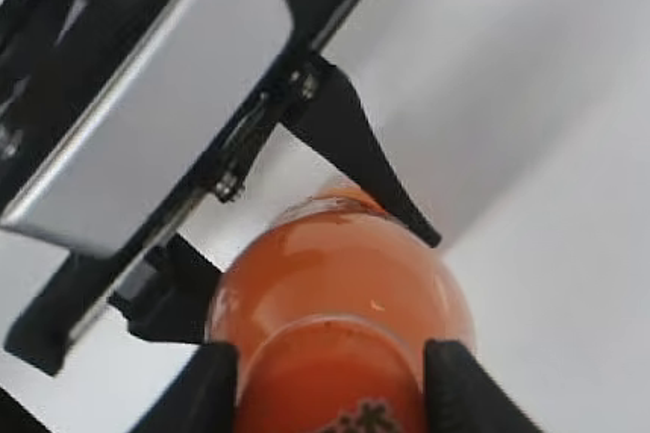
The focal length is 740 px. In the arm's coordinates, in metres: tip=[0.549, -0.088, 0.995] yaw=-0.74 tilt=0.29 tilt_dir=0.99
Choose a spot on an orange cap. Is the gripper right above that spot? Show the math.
Orange cap: pixel (329, 432)
Spot straight below the gripper: (332, 400)
Error right in the image ≈ 0.000 m
Error up in the image ≈ 0.000 m
Image right, in the arm's axes = (cos(yaw), sin(yaw)) = (cos(-0.74), sin(-0.74)) = (0.738, -0.674)
Image up, in the arm's axes = (-sin(yaw), cos(yaw)) = (0.674, 0.738)
Move = error right * image right + error up * image up = 0.000 * (0.738, -0.674) + 0.000 * (0.674, 0.738) = (0.000, 0.000) m
Goal = tip + move = (0.549, -0.088) + (0.000, 0.000) = (0.549, -0.088) m
Distance to move = sqrt(0.000^2 + 0.000^2) = 0.000 m
Lined up (within 0.02 m)? 0.000 < 0.02, so yes
